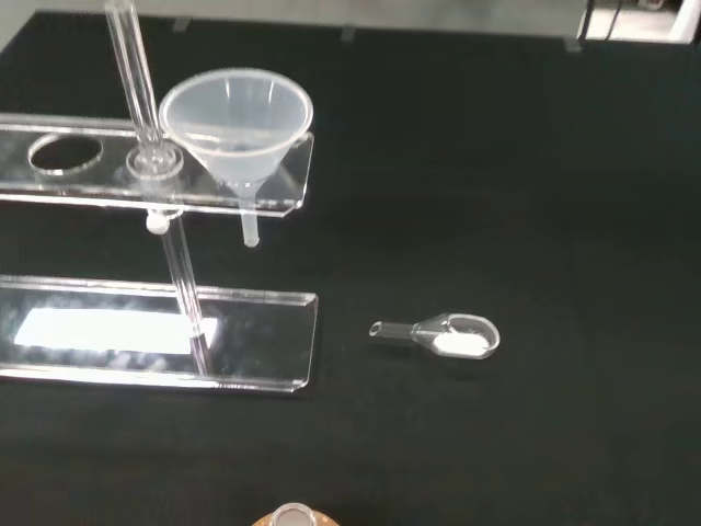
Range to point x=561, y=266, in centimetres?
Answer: 62.7 centimetres.
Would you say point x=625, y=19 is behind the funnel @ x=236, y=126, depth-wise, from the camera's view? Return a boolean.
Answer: True
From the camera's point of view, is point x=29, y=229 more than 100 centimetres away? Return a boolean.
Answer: False
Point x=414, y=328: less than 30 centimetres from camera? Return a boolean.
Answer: False
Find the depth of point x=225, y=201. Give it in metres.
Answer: 0.405 metres.
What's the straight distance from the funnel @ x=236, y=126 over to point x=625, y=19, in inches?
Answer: 96.8 inches.
